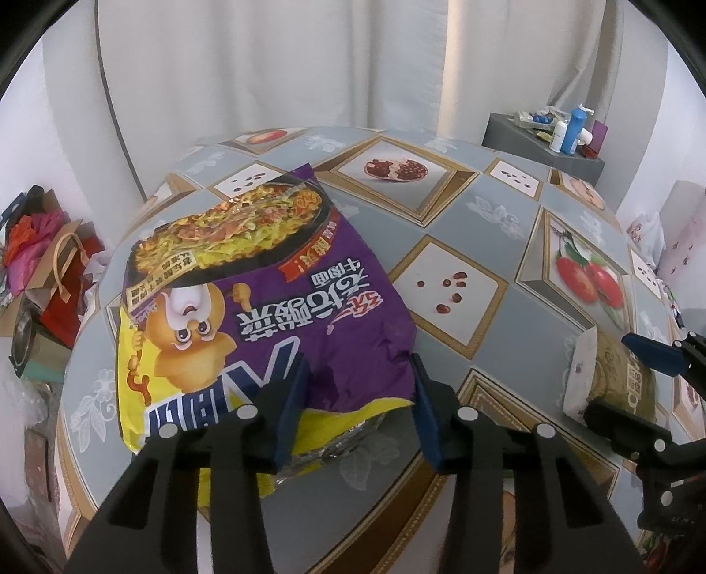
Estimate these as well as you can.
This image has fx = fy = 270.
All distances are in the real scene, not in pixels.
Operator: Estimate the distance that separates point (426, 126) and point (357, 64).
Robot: 12.3 in
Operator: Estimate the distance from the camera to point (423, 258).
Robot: 6.6 in
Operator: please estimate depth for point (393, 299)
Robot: 5.4 in
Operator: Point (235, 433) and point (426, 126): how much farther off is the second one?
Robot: 27.1 in
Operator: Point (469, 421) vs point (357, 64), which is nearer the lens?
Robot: point (469, 421)
